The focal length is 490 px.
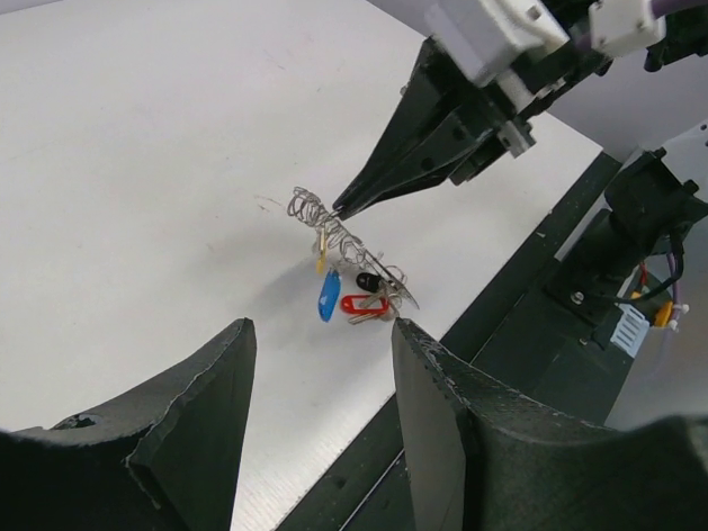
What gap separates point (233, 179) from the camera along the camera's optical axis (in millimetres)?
547

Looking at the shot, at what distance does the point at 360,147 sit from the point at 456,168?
1.100 feet

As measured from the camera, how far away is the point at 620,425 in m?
0.48

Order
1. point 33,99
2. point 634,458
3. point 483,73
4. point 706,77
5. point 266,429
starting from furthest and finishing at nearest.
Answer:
point 706,77, point 33,99, point 266,429, point 483,73, point 634,458

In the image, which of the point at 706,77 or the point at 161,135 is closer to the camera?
the point at 161,135

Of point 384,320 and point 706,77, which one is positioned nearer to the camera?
point 384,320

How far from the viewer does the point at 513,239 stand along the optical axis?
0.60 meters

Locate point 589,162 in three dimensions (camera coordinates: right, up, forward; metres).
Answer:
(0.347, 0.152, 0.736)

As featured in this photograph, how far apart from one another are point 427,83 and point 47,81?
532mm

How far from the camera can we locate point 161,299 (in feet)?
1.44

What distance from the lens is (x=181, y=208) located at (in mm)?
505

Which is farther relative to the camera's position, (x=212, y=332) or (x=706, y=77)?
(x=706, y=77)

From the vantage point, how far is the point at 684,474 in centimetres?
3.4

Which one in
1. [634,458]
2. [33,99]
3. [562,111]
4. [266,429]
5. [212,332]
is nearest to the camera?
[634,458]

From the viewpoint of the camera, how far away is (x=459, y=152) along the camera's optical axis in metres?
0.27

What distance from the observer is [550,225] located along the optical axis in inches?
25.00

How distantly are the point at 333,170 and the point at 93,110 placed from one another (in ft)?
0.96

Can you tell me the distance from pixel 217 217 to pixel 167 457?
464mm

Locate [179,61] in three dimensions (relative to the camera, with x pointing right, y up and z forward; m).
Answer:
(-0.238, 0.278, 0.653)

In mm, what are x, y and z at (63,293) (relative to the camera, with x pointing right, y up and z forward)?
(-258, -24, 419)

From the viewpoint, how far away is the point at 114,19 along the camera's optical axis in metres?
0.68

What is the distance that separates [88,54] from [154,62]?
8.3 cm

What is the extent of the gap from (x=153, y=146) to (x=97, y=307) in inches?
8.51
